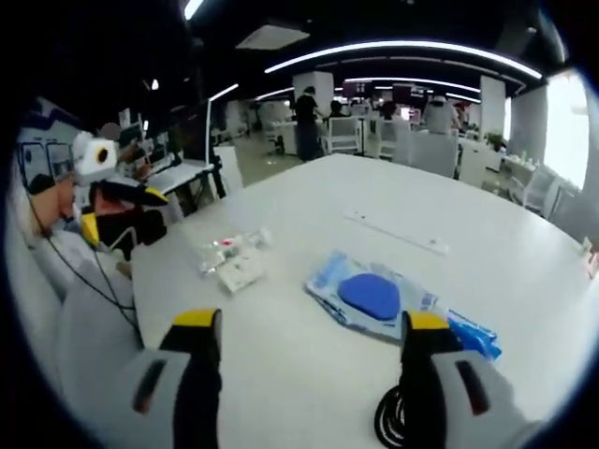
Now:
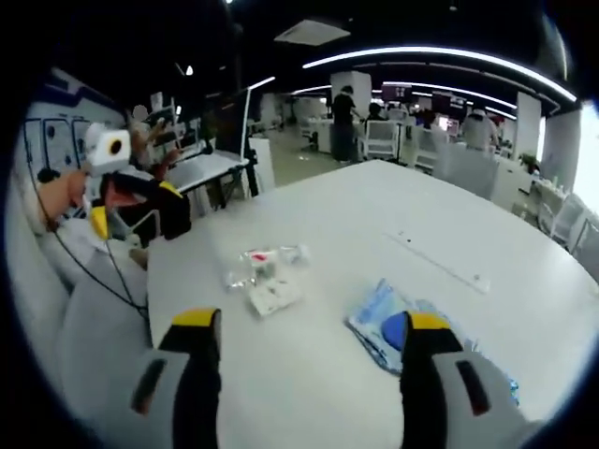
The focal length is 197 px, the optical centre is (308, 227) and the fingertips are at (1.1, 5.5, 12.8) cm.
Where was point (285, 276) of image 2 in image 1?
[248, 254]
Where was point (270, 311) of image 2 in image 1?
[239, 286]
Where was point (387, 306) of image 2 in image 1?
[343, 271]
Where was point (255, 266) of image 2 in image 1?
[223, 250]
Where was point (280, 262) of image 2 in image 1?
[244, 244]
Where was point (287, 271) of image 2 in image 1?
[251, 251]
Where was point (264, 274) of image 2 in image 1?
[231, 256]
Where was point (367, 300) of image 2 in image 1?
[323, 268]
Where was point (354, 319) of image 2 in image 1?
[312, 284]
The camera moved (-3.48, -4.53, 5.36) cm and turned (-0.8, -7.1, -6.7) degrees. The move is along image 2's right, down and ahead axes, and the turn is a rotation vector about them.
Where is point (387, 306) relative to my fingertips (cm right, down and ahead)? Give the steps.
Match in image 1: (343, 271)
Lens distortion: too large to triangulate
Depth: about 28.6 cm
Right of the camera: about 13.0 cm
Down from the camera: about 13.0 cm
Offset = (right, down, depth) - fingertips = (13.0, 13.0, 28.6) - (1.1, 5.5, 12.8) = (11.9, 7.5, 15.8) cm
Would closing now pinch that exact spot? no
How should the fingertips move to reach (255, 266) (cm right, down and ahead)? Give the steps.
Match in image 1: (223, 250)
Lens distortion: small
With the camera's turn undone = (223, 250) rotated by (0.8, 7.1, 6.7) degrees = (249, 238)
Parallax in y = 238 - 266 = -28 px
Pixels from centre = 238 - 227 = 11 px
Depth = (focal length * move down - pixels from centre * move ahead) / parallax = (197 * (-4.53) - 11 * 5.36) / (-28) = (-892.41 - 58.96) / (-28) = -951.37 / (-28) = 34.0 cm
Right of the camera: about -9.5 cm
Down from the camera: about 7.0 cm
Offset = (right, down, depth) - fingertips = (-9.5, 7.0, 34.0) - (1.1, 5.5, 12.8) = (-10.6, 1.5, 21.2) cm
Would closing now pinch that exact spot? no
